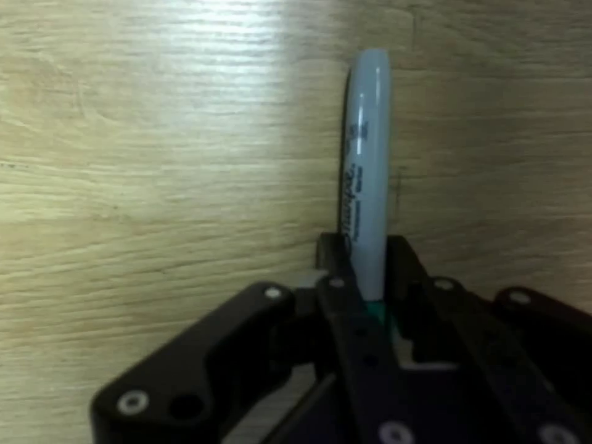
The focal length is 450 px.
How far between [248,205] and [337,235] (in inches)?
1.61

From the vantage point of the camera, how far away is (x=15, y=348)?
0.591 feet

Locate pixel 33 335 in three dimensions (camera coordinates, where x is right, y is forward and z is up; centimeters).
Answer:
(-10.8, 18.0, -4.7)

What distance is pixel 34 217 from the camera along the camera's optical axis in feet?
0.57

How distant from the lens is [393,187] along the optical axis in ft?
0.62

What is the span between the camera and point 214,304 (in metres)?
0.19

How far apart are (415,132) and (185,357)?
133mm

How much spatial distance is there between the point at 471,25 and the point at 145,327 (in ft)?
0.59

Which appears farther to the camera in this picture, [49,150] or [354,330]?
[49,150]

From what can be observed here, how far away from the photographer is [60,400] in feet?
0.61

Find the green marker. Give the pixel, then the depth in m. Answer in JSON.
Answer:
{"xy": [372, 141], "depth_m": 0.163}

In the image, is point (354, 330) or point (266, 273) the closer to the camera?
point (354, 330)

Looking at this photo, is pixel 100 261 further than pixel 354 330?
Yes

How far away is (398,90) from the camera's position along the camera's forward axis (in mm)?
183

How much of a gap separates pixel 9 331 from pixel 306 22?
0.17 m

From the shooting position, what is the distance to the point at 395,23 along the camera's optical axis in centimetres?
17.9

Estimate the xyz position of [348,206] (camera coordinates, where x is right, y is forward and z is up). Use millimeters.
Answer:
(19, 166, 6)

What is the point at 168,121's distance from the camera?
0.17 meters
